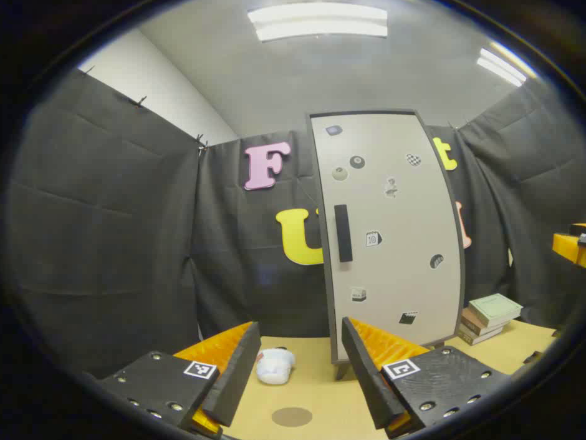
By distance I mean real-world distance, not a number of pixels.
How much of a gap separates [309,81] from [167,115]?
188.8cm

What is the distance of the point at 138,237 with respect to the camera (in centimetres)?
83.0

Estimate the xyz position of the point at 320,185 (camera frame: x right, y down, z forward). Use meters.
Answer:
(0.076, -0.110, 0.549)

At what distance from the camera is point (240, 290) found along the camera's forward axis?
1058mm

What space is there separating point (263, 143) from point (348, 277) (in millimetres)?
1282

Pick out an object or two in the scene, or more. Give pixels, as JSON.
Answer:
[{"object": "round coaster", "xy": [291, 417]}]

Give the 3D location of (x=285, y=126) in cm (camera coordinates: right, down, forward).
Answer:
(-14.1, -187.1, 316.4)

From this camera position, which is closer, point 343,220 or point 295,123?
point 343,220

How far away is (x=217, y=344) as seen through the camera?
10.4 cm

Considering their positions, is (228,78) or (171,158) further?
(228,78)

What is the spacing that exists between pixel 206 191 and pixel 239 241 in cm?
50.7

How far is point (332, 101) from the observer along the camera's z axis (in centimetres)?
244.6

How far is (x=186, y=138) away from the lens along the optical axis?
1.35m

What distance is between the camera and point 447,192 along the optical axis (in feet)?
1.42

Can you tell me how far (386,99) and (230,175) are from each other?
2519mm

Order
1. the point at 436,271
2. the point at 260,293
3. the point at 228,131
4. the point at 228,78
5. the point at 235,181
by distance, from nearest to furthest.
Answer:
the point at 436,271 → the point at 260,293 → the point at 235,181 → the point at 228,78 → the point at 228,131

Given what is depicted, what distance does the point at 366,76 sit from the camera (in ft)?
5.99

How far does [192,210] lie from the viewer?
50.66 inches
